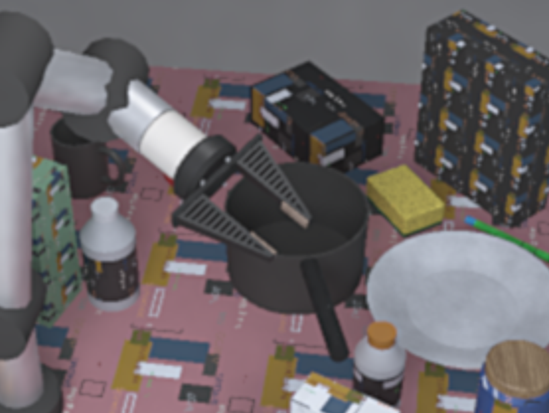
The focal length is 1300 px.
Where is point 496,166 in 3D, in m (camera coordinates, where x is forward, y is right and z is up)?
(1.612, 0.269, 0.048)

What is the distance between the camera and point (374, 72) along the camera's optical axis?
9.705 feet

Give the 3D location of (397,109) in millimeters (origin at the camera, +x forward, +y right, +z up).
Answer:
(1826, 170, 134)

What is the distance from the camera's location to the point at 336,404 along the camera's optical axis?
1.207 meters

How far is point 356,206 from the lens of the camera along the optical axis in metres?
1.571

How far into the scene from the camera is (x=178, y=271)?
5.184ft

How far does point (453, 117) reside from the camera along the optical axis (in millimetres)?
1636

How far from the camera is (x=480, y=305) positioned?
5.040ft

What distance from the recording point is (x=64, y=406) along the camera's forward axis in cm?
141.3

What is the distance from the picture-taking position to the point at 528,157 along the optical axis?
5.156 feet

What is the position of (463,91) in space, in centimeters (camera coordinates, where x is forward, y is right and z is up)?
(160.0, 22.7, 13.9)

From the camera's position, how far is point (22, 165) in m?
1.155
